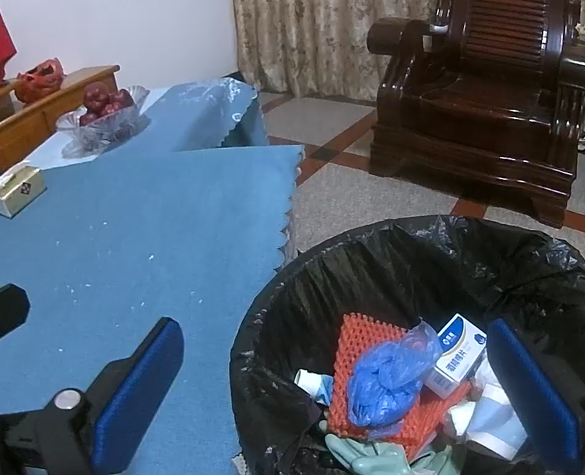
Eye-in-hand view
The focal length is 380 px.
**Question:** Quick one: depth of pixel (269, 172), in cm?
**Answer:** About 60.7 cm.

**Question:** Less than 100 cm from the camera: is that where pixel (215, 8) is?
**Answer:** nope

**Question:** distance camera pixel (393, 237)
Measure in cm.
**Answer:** About 42.0 cm.

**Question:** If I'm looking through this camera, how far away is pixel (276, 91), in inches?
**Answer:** Roughly 103.8 in from the viewpoint.

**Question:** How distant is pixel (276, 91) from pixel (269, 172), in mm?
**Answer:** roughly 2246 mm

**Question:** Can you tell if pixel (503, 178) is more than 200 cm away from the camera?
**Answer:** nope

